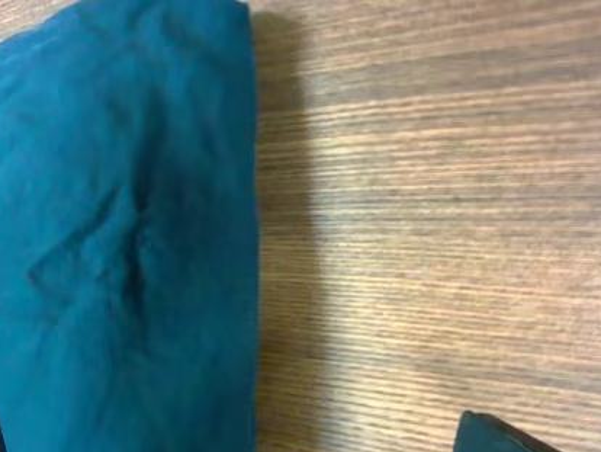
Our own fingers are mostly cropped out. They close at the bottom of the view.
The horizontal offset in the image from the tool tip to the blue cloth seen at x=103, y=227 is 1.9 inches left.
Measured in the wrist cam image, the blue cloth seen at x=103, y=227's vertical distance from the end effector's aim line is 0.5 inches up.
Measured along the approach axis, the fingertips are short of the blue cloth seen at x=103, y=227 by 3.4 inches.
